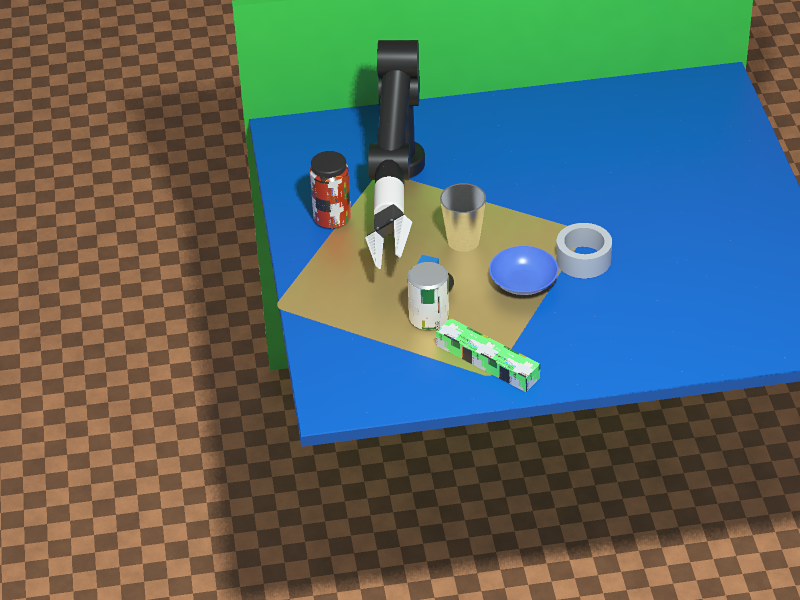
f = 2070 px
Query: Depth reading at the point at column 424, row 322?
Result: roughly 3.80 metres
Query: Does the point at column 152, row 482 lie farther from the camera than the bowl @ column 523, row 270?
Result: yes
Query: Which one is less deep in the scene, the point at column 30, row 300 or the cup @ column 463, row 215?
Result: the cup @ column 463, row 215
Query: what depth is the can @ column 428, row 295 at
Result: roughly 3.75 metres
